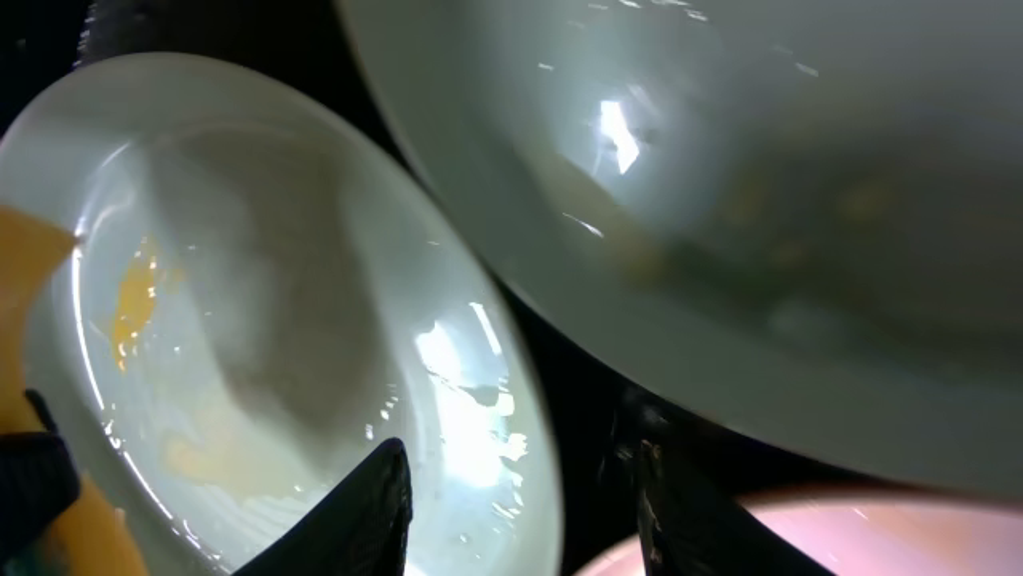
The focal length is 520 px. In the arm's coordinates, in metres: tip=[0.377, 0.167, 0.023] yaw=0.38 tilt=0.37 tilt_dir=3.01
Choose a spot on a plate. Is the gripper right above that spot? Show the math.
Plate: at (272, 328)
Where the gripper would land: (547, 405)
Offset right in the picture: about -0.079 m
Offset up in the picture: about 0.010 m
Picture right, in the arm's axes = (cos(yaw), sin(yaw)) = (cos(0.38), sin(0.38)) = (0.929, 0.371)
Picture up, in the arm's axes = (-sin(yaw), cos(yaw)) = (-0.371, 0.929)
Move = offset right * picture right + offset up * picture up = -0.079 * (0.929, 0.371) + 0.010 * (-0.371, 0.929) = (-0.077, -0.020) m
New position = tip + move = (0.377, 0.167) + (-0.077, -0.020) = (0.300, 0.147) m
Length of the move = sqrt((-0.077)^2 + (-0.020)^2) = 0.080 m
Lined up (within 0.02 m)? 0.080 >= 0.02, so no
